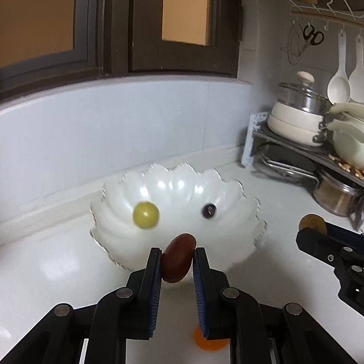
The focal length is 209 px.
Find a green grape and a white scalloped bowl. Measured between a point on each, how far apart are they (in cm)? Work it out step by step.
Green grape: at (145, 215), depth ≈ 35.1 cm
White scalloped bowl: at (179, 187), depth ≈ 43.9 cm
Gap in the image plane ≈ 7.9 cm
Depth gap = 43.9 - 35.1 = 8.8 cm
Total distance = sqrt(gap in the image plane^2 + depth gap^2) = sqrt(7.9^2 + 8.8^2) = 11.8 cm
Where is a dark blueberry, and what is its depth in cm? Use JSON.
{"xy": [208, 210], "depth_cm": 39.1}
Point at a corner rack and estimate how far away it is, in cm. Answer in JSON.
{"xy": [314, 153], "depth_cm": 41.9}
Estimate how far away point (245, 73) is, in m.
0.53
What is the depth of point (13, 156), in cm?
27.4
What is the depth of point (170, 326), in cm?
23.8
